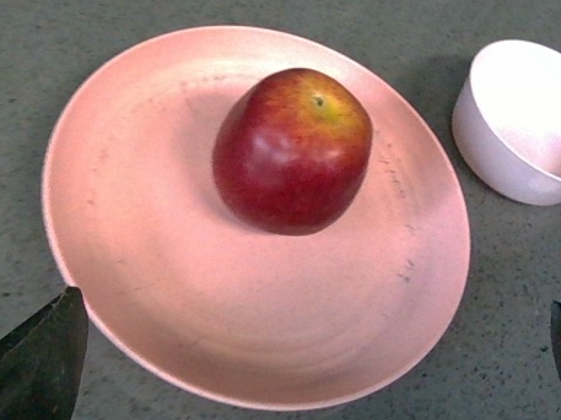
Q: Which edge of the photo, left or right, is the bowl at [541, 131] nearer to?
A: Right
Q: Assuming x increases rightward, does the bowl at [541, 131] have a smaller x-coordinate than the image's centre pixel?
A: No
